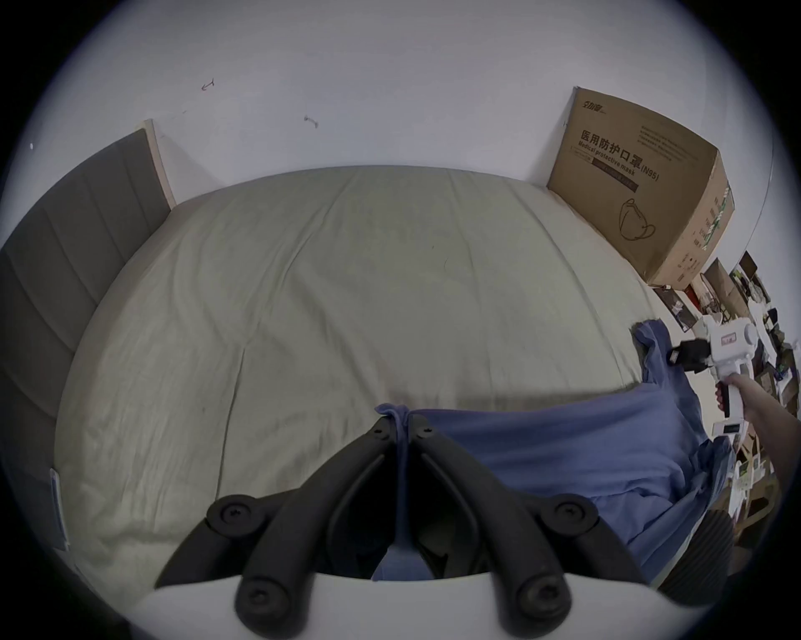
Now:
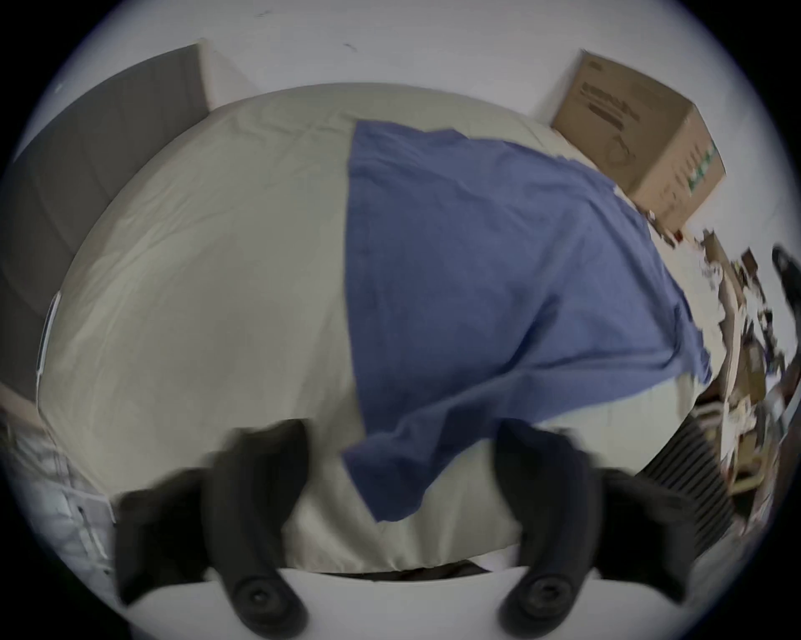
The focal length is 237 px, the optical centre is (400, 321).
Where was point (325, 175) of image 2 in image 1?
hidden
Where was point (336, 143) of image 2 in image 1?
[291, 404]
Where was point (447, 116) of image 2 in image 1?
[445, 247]
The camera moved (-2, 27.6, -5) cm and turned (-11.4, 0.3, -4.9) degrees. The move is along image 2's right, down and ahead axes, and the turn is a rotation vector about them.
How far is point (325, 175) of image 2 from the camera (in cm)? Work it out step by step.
In image 1: hidden, so can't triangulate
Depth ≈ 22.0 cm
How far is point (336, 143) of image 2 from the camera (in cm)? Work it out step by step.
In image 1: (291, 404)
Lens distortion: too large to triangulate
Depth ≈ 26.2 cm
